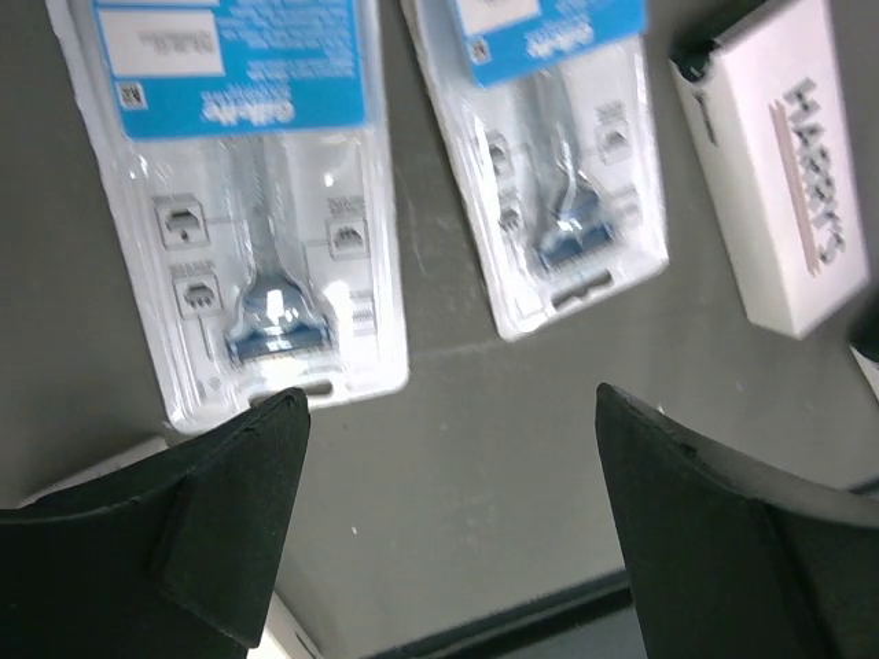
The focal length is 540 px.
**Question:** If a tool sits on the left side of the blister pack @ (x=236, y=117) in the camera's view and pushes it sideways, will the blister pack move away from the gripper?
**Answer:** No.

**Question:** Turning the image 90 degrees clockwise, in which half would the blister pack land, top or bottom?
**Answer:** Top.

